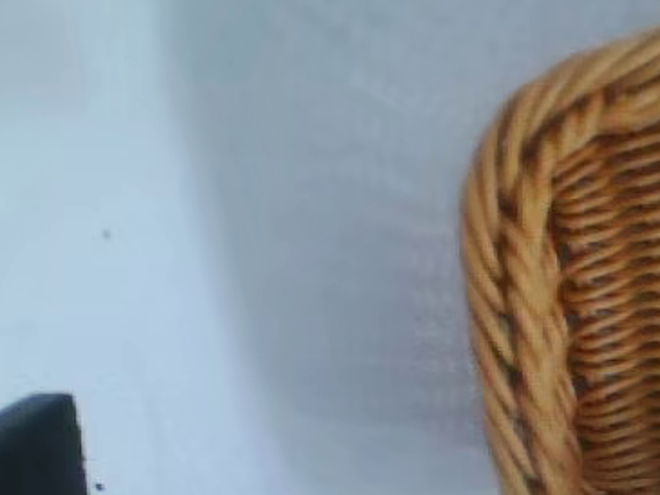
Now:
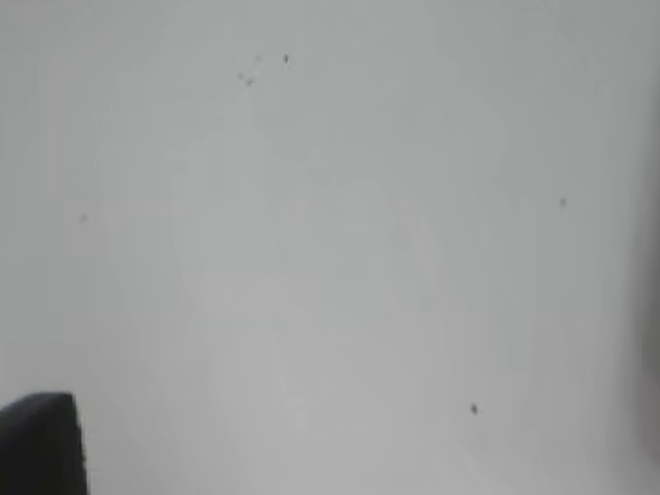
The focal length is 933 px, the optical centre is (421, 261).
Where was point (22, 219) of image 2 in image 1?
out of view
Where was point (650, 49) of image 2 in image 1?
[159, 67]
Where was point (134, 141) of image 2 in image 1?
out of view
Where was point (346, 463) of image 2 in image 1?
out of view
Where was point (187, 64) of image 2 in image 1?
out of view
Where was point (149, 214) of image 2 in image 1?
out of view
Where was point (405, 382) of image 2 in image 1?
hidden
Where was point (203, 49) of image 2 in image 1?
out of view
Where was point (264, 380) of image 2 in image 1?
out of view
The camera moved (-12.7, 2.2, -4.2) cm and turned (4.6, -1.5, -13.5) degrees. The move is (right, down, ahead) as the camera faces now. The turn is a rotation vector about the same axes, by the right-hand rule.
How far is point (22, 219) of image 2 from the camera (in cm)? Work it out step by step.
Match in image 1: out of view, so can't triangulate
Depth ≈ 30.8 cm
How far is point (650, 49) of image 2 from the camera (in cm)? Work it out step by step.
Match in image 1: (159, 67)
Lens distortion: small
With the camera's turn undone = (159, 67) rotated by (-4.6, 1.5, 13.5) degrees = (231, 93)
Parallax in x = 231 − 650 = -419 px
Pixels from centre = 231 − 421 = -190 px
Depth = (focal length × move right − pixels from centre × move ahead) ÷ parallax = (933 × (-12.7) − (-190) × (-4.2)) ÷ (-419) = (-11849.1 − 798) ÷ (-419) = -12647.1 ÷ (-419) = 30.2 cm
